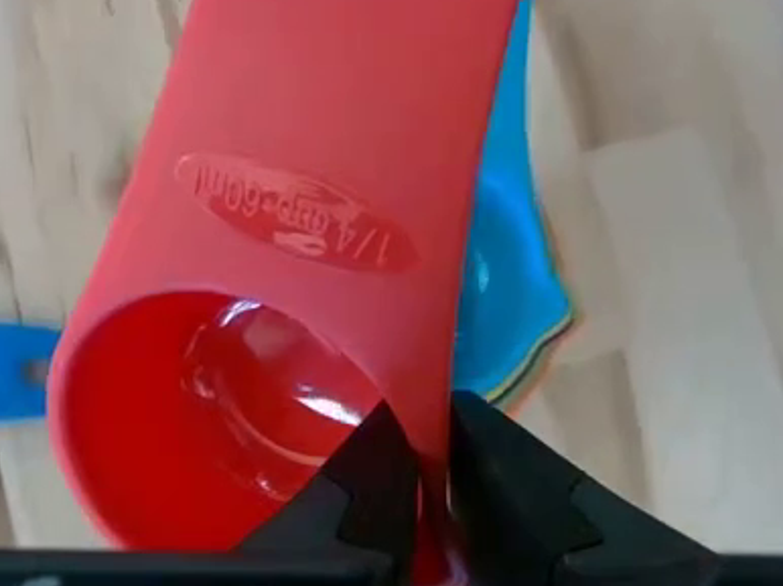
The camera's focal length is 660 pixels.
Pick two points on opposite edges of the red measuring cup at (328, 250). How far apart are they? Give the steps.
True span ≈ 4.7 cm
Endpoints: (111, 227), (460, 265)
Apparent span = sqrt((460 - 111)^2 + (265 - 227)^2) = 351 px
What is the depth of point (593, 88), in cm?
23.7
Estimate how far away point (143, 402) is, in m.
0.112
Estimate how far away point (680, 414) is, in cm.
22.6
